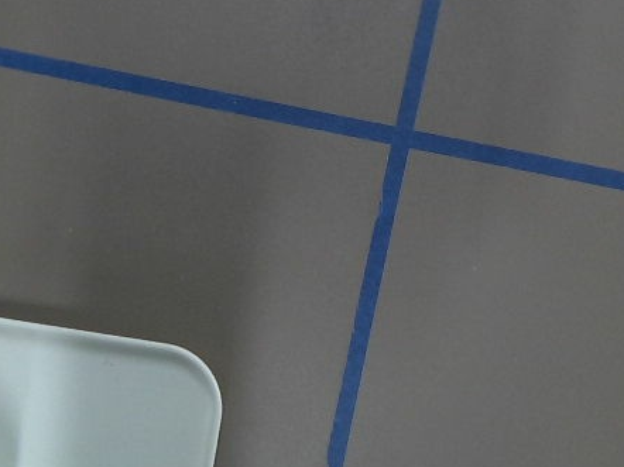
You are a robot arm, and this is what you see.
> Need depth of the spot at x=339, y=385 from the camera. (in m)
~0.356 m
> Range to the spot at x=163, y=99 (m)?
~0.358 m
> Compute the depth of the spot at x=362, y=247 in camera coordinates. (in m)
~0.357 m
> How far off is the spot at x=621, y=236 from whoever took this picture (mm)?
~356 mm
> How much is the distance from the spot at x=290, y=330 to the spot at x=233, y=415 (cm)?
~5.6 cm
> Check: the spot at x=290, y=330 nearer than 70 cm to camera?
Yes
